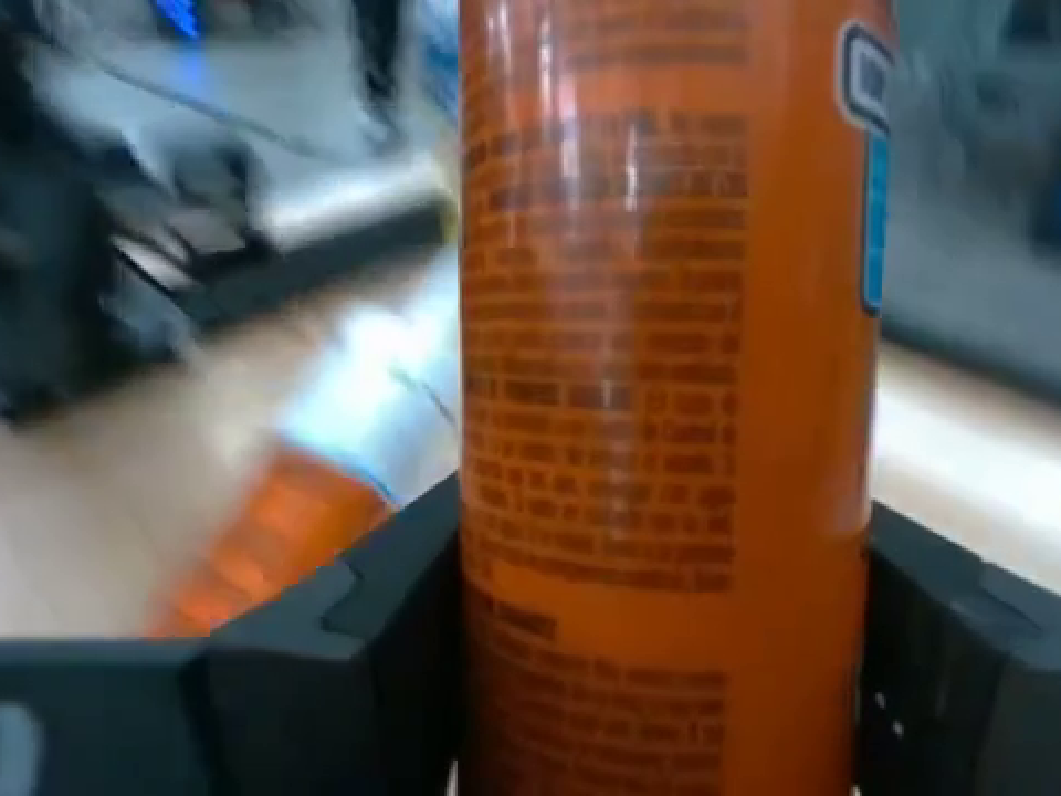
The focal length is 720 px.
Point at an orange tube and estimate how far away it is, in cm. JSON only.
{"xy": [679, 120], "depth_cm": 6.2}
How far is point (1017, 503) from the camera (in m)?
0.344
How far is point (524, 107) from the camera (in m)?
0.067
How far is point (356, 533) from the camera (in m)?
0.225
